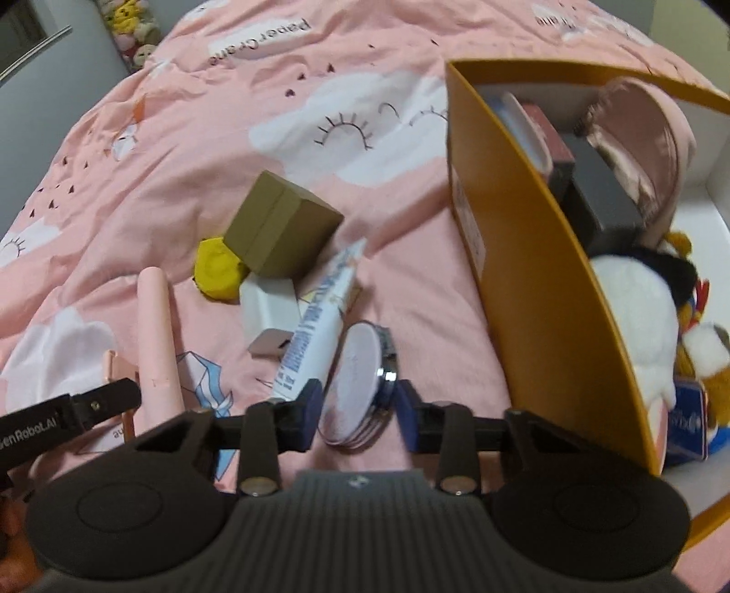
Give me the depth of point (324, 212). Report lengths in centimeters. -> 22.7
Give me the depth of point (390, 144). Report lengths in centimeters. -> 28.3
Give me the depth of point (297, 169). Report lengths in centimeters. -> 28.0
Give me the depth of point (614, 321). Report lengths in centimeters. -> 6.6
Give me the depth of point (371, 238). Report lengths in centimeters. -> 24.1
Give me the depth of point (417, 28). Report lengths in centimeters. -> 40.6
